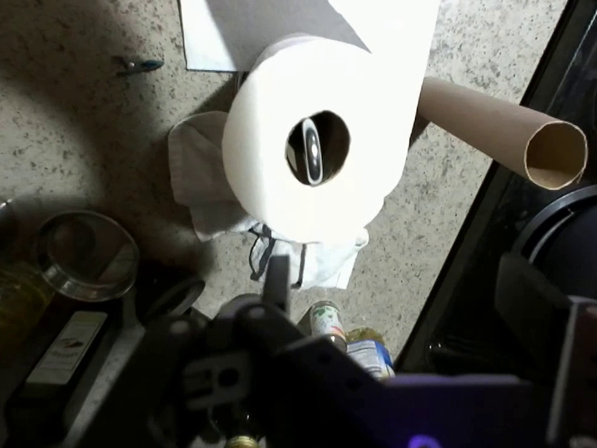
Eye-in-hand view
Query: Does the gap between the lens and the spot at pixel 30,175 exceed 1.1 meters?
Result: no
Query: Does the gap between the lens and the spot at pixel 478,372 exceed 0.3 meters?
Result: yes
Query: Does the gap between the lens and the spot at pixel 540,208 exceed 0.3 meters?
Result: yes
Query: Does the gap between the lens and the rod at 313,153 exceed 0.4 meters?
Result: no
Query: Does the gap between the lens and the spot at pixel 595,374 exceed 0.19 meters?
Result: no
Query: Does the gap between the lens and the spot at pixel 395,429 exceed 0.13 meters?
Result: no
